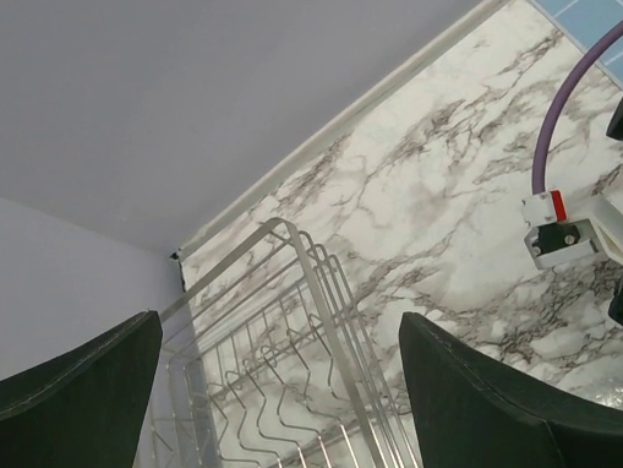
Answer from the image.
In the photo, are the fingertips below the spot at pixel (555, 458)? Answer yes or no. No
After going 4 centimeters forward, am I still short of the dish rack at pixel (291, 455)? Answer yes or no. Yes
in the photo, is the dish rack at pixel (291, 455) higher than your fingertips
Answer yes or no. No
